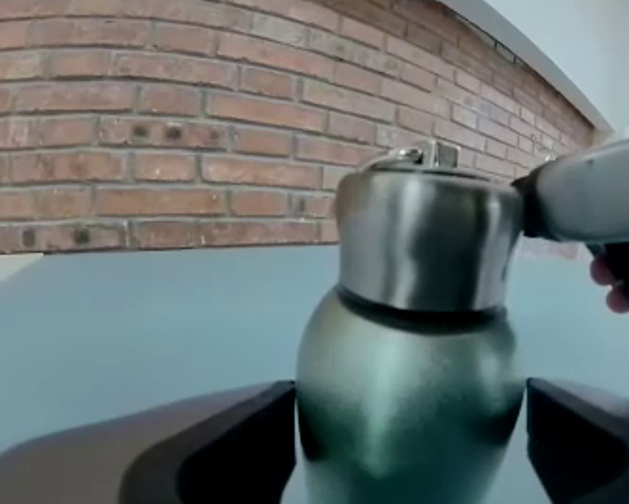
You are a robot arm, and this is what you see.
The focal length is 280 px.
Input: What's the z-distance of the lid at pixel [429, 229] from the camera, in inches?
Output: roughly 2.5 inches
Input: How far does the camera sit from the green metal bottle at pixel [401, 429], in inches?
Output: roughly 2.6 inches
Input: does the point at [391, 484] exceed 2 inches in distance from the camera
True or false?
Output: true
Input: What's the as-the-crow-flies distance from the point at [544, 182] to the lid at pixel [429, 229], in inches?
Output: roughly 1.2 inches
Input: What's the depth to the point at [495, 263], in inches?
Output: roughly 2.6 inches
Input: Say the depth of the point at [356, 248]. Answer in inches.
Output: roughly 3.1 inches
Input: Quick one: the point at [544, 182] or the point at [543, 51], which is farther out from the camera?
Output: the point at [543, 51]
